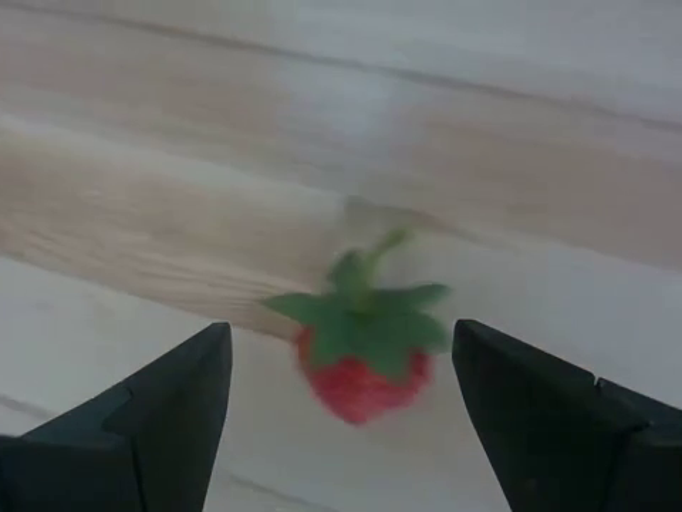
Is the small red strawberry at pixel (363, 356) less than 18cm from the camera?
Yes
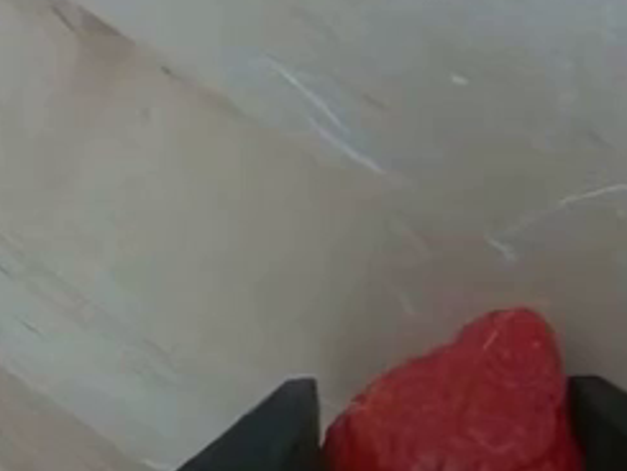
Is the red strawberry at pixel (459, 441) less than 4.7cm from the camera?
No
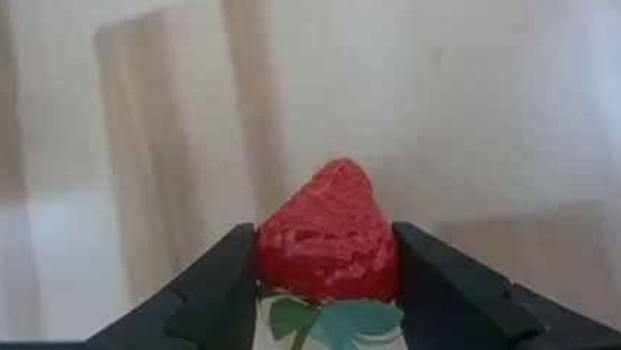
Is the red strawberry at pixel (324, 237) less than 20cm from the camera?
Yes
